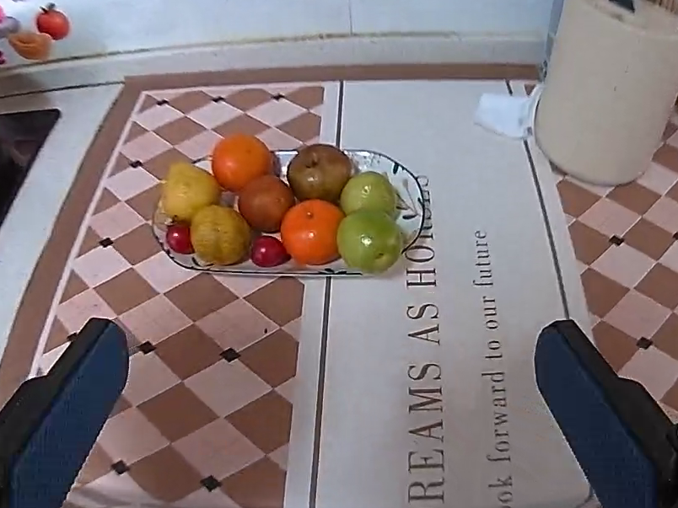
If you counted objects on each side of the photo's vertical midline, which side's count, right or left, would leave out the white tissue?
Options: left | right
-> left
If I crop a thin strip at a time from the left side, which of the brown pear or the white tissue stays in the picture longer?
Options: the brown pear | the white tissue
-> the white tissue
